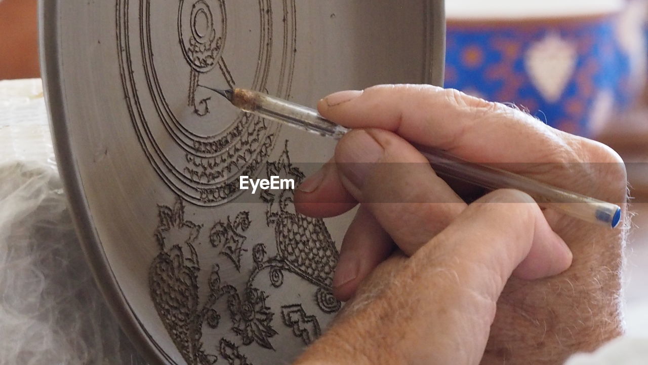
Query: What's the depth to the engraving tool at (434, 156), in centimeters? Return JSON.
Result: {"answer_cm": 27.4}
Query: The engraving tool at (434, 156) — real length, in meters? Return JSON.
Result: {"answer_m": 0.140}
